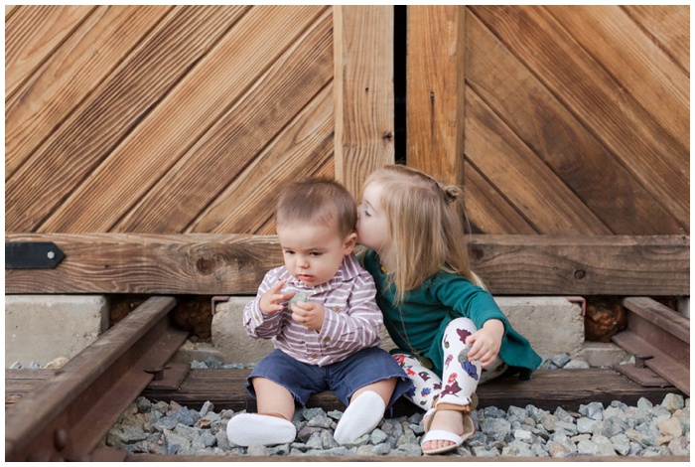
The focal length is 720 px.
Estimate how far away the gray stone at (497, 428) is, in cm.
234.8
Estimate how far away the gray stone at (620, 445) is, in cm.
222.3
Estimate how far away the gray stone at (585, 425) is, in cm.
237.5
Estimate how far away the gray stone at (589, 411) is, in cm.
252.5
